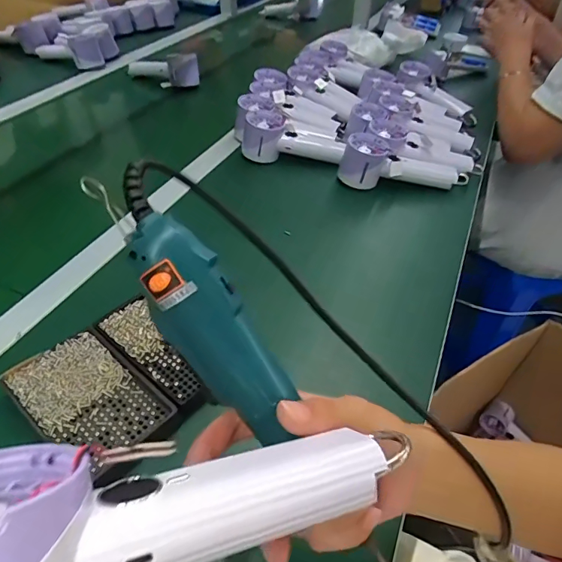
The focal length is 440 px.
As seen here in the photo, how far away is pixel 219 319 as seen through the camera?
0.220 metres

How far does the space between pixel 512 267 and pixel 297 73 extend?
0.605 meters

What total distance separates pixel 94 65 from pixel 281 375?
0.995 meters

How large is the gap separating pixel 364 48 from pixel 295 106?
35.2 cm

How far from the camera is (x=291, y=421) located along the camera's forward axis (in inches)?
7.82

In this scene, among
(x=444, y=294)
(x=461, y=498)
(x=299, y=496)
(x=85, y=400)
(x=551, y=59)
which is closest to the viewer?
(x=299, y=496)

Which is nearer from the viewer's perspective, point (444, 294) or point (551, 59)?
point (444, 294)

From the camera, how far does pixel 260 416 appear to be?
0.225 metres

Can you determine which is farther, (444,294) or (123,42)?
(123,42)

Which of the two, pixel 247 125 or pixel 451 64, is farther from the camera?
pixel 451 64

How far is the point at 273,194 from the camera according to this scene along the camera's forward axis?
73.5 centimetres

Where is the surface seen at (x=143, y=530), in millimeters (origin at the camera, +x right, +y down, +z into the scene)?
(-45, 82, 144)

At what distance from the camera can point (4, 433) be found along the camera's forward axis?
38.5cm

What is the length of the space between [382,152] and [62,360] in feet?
1.628

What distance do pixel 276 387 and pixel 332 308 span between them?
0.652 metres

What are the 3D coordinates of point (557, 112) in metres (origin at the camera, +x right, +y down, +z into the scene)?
(0.432, -0.264, 0.685)

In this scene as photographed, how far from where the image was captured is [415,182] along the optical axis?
666mm

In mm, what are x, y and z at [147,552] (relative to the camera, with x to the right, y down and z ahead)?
(-43, 88, 142)

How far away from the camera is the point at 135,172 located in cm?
22.4

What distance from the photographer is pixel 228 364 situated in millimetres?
223

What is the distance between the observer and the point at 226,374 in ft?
0.736

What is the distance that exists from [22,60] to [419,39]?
3.108 ft

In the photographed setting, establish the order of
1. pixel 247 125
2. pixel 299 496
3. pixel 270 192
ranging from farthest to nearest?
pixel 270 192, pixel 247 125, pixel 299 496
